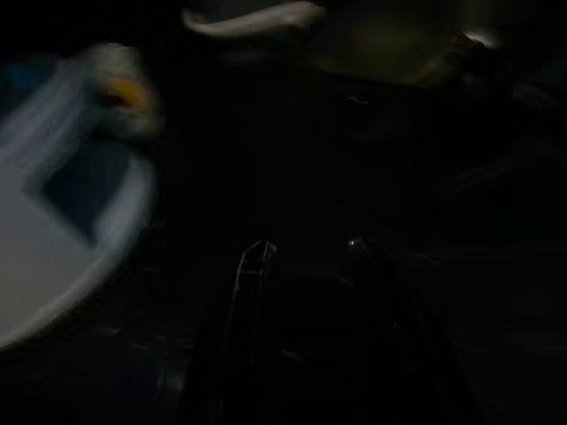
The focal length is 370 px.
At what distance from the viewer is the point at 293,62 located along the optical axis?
46.0cm

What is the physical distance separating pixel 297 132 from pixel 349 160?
0.233ft

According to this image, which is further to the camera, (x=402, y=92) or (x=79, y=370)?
(x=402, y=92)

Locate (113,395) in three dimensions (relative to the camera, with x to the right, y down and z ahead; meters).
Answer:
(-0.100, 0.107, 0.215)

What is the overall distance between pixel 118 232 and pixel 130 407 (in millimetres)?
135

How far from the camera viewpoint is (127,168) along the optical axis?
0.351 m

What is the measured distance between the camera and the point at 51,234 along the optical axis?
238mm

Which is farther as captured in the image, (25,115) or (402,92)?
(402,92)

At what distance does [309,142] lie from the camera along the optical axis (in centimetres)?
32.8

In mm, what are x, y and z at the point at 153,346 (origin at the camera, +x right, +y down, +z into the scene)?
(-81, 84, 229)

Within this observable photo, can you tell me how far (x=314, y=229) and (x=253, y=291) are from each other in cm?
18.0

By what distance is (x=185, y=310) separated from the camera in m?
0.240

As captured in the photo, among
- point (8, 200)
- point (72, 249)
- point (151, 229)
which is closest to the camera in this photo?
point (8, 200)

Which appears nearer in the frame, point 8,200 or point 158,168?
point 8,200

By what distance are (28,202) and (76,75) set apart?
125 mm

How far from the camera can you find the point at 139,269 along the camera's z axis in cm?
28.0

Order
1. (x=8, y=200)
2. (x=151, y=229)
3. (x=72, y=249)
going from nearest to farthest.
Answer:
(x=8, y=200), (x=72, y=249), (x=151, y=229)

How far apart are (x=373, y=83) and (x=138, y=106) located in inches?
9.92

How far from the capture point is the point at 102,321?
25.5 cm

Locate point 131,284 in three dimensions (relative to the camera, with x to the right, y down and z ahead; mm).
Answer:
(-112, 53, 271)

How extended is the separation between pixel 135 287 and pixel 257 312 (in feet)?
0.729

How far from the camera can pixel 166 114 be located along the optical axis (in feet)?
1.458

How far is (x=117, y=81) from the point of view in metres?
0.376
